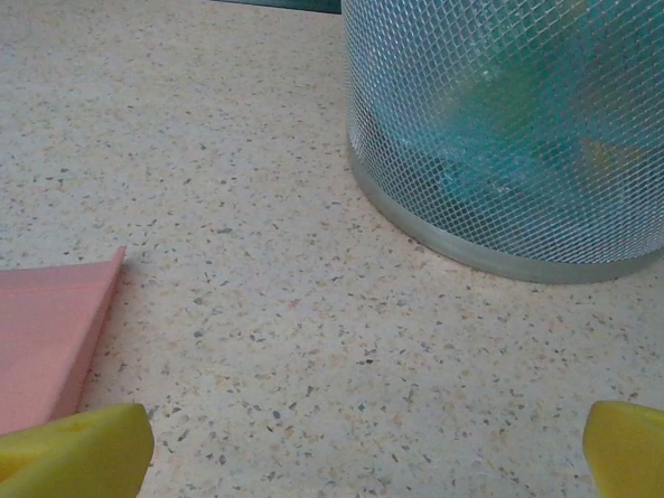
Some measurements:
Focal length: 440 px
How big is the sideways gap from the hand to the pink dustpan at pixel column 53, row 307, and which way? Roughly is fine. Answer: About 139 millimetres left.
Along the approach direction, how far must the gripper still advance to reach the pink dustpan at pixel column 53, row 307? Roughly is fine. Answer: About 96 millimetres, forward only.
